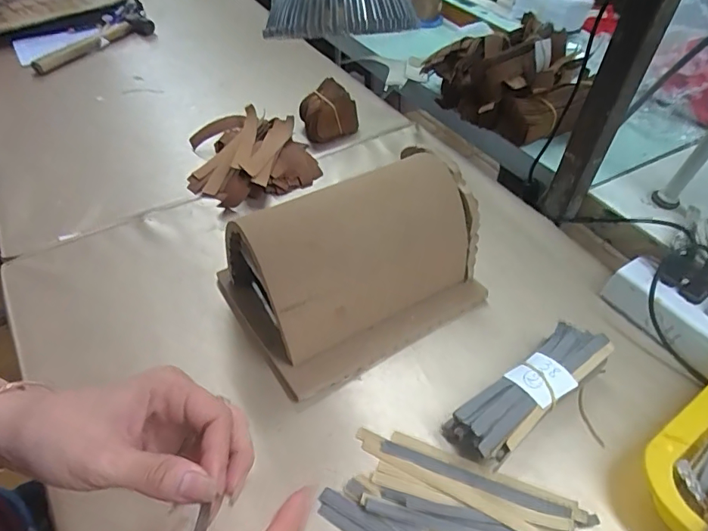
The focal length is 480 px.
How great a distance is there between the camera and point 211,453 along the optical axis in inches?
9.70

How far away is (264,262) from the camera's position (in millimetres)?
353

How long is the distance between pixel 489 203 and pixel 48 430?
0.458 m

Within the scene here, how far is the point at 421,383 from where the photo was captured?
0.401 m

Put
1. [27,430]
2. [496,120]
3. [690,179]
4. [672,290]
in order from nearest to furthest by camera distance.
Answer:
[27,430], [672,290], [690,179], [496,120]

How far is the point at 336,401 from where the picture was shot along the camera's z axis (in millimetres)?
390

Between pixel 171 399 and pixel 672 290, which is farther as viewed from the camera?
pixel 672 290

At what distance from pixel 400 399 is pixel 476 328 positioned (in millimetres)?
106

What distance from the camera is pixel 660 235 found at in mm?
458

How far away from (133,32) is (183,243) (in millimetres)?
547

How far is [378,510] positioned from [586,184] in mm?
379

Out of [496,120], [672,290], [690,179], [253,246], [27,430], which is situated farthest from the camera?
[496,120]

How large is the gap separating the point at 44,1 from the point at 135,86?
12.72 inches

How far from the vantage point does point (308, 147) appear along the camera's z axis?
60.3cm

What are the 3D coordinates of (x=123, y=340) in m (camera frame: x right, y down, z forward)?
(-0.202, 0.066, 0.424)

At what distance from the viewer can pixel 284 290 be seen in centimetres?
35.7

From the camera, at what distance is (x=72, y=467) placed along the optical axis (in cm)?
22.9

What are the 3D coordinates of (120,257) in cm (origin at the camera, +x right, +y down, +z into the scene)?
(-23.7, -0.8, 49.1)

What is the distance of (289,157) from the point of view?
57.8cm

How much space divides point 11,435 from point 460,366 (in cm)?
31.7

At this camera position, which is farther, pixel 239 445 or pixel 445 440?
pixel 445 440

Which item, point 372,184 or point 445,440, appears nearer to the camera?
point 445,440

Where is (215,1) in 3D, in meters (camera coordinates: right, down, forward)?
(-0.271, -0.514, 0.945)
